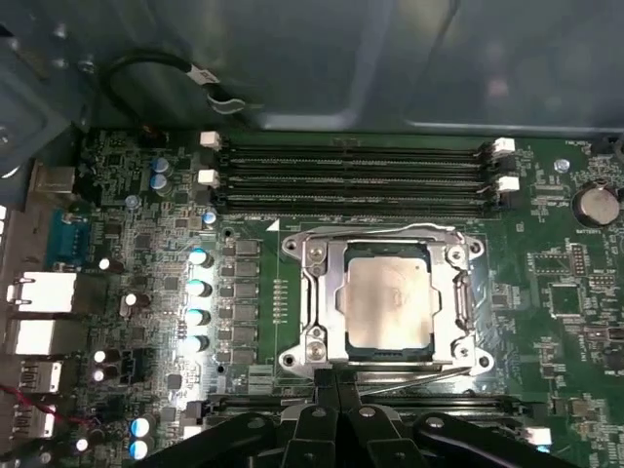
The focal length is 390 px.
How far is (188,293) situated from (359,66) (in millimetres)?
130

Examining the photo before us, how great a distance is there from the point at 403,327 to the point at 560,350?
0.08 metres

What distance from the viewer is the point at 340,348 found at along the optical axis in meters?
0.18

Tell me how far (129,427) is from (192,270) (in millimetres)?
77

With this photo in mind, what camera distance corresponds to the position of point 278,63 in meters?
0.16

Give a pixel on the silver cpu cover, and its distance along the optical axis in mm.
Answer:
(327,292), 186 mm

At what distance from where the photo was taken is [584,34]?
14.0 centimetres

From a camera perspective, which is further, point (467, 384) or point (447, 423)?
point (467, 384)

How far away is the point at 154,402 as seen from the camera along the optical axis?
17.8 cm

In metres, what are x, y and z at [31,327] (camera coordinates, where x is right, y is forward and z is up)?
(-0.114, 0.157, -0.036)

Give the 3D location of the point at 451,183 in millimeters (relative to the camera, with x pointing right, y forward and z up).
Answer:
(75, 203, 29)

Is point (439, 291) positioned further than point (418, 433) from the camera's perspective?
Yes

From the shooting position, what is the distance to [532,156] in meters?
0.21

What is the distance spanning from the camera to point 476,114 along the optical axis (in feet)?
0.64

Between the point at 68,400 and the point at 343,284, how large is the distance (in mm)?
137

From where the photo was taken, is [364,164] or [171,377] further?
[364,164]

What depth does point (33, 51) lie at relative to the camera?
0.13 m

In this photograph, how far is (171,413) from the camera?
0.18 meters
